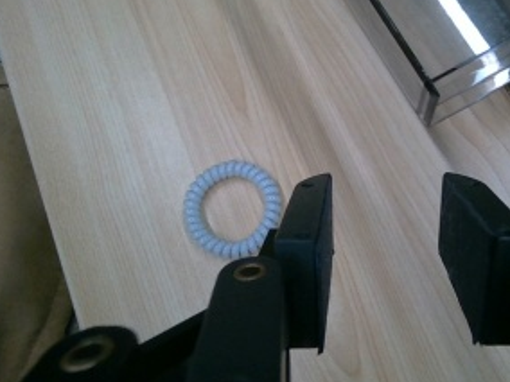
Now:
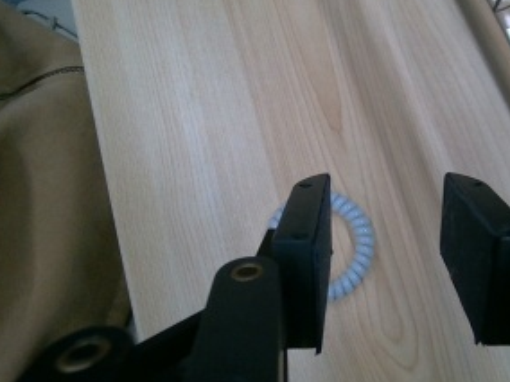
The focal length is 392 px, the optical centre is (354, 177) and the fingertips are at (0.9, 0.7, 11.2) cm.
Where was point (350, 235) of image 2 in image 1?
[261, 198]
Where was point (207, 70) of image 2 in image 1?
[123, 73]
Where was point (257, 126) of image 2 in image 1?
[171, 115]
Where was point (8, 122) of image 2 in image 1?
out of view
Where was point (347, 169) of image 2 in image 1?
[253, 141]
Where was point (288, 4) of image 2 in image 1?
[191, 8]
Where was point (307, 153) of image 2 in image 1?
[218, 132]
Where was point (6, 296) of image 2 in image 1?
out of view
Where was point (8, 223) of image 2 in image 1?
out of view
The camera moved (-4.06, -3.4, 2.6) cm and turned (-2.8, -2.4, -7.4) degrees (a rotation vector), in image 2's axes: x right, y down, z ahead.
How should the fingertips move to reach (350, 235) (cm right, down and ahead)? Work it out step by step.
Match in image 1: (261, 198)
Lens distortion: small
Corrected for the turn = (261, 198) rotated by (2.8, 2.4, 7.4) degrees = (278, 168)
Shift in x = 278 - 350 = -72 px
Pixels from centre = 278 - 354 = -76 px
Depth = (focal length * move right - pixels from centre * move ahead) / shift = (392 * (-4.06) - (-76) * 2.6) / (-72) = (-1591.52 - (-197.6)) / (-72) = -1393.92 / (-72) = 19.4 cm
Right of the camera = (x - centre x) * depth / focal length = (350 - 354) * 19.4 / 392 = -0.2 cm
Down from the camera = (y - centre y) * depth / focal length = (235 - 177) * 19.4 / 392 = 2.9 cm
Offset = (right, down, depth) - fingertips = (-0.2, 2.9, 19.4) - (0.9, 0.7, 11.2) = (-1.1, 2.2, 8.2) cm
Between the fingers? no
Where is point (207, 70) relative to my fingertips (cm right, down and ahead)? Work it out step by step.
Match in image 1: (123, 73)
Lens distortion: small
Corrected for the turn = (123, 73) rotated by (2.8, 2.4, 7.4) degrees = (157, 27)
Shift in x = 157 - 207 = -50 px
Pixels from centre = 157 - 354 = -197 px
Depth = (focal length * move right - pixels from centre * move ahead) / shift = (392 * (-4.06) - (-197) * 2.6) / (-50) = (-1591.52 - (-512.2)) / (-50) = -1079.32 / (-50) = 21.6 cm
Right of the camera = (x - centre x) * depth / focal length = (207 - 354) * 21.6 / 392 = -8.1 cm
Down from the camera = (y - centre y) * depth / focal length = (70 - 177) * 21.6 / 392 = -5.9 cm
Offset = (right, down, depth) - fingertips = (-8.1, -5.9, 21.6) - (0.9, 0.7, 11.2) = (-9.0, -6.6, 10.4) cm
Between the fingers? no
